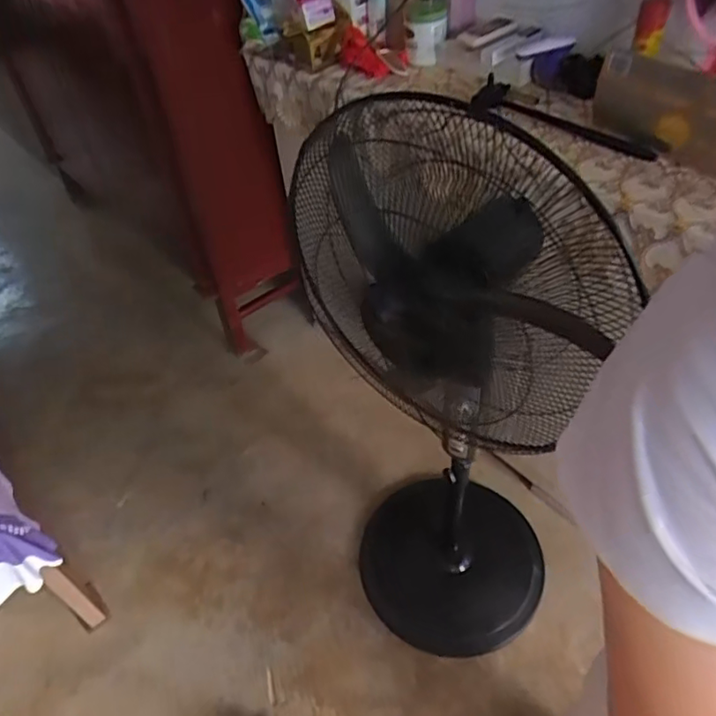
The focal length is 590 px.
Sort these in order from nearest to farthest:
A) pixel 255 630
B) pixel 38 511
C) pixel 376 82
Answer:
pixel 376 82 < pixel 255 630 < pixel 38 511

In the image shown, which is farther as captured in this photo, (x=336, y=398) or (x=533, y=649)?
(x=336, y=398)

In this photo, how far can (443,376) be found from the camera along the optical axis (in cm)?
77.0

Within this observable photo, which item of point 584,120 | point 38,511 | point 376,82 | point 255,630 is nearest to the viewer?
point 584,120

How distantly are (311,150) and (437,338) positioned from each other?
271 millimetres

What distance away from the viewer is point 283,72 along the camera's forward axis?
1.304 metres

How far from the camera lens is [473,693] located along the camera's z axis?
1272 millimetres

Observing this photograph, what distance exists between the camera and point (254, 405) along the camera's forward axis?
1.712 metres

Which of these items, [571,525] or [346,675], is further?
[571,525]

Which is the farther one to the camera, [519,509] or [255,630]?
[519,509]

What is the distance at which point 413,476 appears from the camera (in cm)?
168.5

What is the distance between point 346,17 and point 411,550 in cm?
124.8

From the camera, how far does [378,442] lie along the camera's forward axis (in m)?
1.755

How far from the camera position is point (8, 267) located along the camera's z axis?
245.3 centimetres

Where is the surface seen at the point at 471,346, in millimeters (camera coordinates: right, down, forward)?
(144, -15, 753)

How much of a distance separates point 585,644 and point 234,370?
4.336 ft

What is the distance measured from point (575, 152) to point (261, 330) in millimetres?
1266

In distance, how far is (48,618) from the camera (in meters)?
1.456

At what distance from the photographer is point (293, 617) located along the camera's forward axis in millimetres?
1379

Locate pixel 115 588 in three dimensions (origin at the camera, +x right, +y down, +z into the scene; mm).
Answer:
(-597, 569, 1457)

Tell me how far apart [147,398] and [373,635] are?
1.054 m

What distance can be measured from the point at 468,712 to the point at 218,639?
1.902 feet

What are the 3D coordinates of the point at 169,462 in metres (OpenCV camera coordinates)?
(-0.568, 0.315, 1.781)
